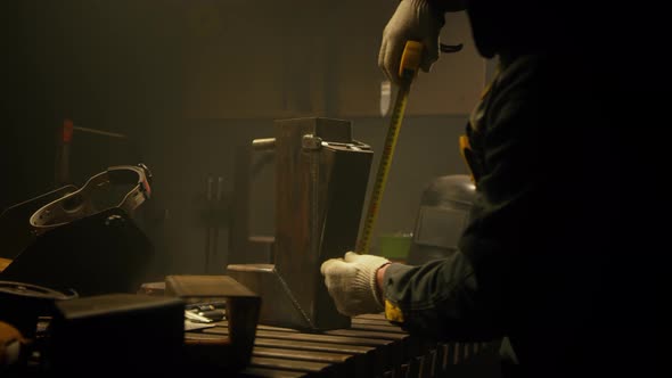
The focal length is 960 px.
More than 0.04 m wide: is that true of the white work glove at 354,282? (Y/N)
Y
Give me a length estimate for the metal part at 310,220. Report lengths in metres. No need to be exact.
approx. 0.3 m
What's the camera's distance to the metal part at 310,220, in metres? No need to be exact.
approx. 1.6 m
